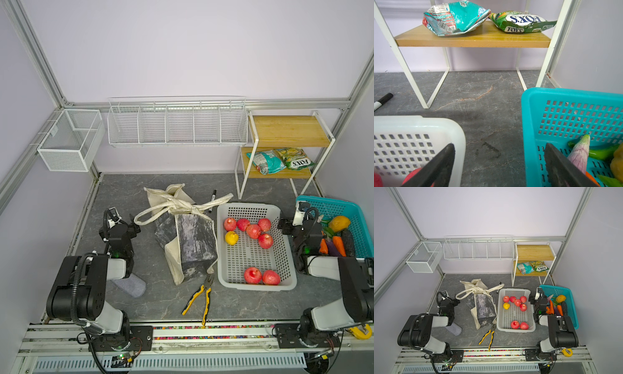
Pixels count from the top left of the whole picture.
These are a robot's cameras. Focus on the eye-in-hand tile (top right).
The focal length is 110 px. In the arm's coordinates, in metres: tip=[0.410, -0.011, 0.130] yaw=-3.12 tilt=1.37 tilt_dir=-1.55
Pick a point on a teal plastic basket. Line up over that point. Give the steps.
Teal plastic basket: pixel (575, 96)
Where the gripper would land: (497, 186)
Gap right in the image ≈ 0.133 m
Gap up in the image ≈ 0.091 m
Image right, in the arm's axes = (cos(yaw), sin(yaw)) = (cos(-3.12), sin(-3.12)) = (-1.000, -0.022)
Image up, in the arm's axes = (-sin(yaw), cos(yaw)) = (0.022, -1.000)
Move = gap right · image right + gap up · image up = 0.133 · (-1.000, -0.022) + 0.091 · (0.022, -1.000) = (-0.131, -0.094) m
Target = tip + move = (0.410, -0.011) + (-0.131, -0.094) = (0.279, -0.105) m
Distance to move = √((-0.131)² + (-0.094)²) = 0.161 m
Lined up before moving (within 0.02 m)? 0.161 ≥ 0.02, so no
